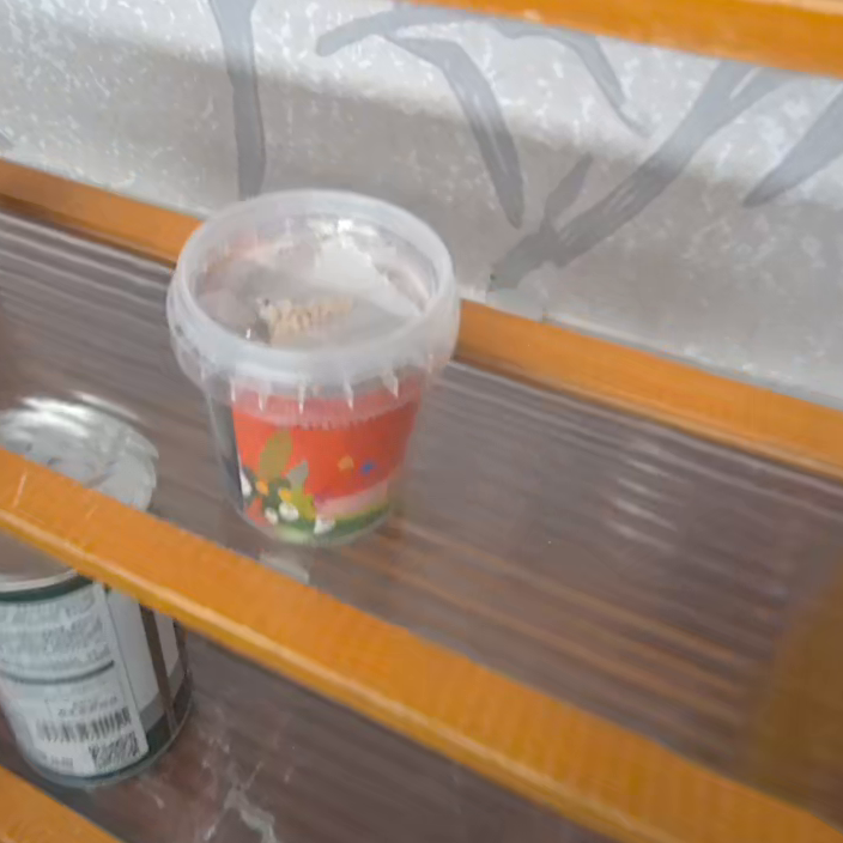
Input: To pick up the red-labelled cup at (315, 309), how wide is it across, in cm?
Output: 6.1
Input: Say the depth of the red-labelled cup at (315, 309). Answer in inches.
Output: 7.7
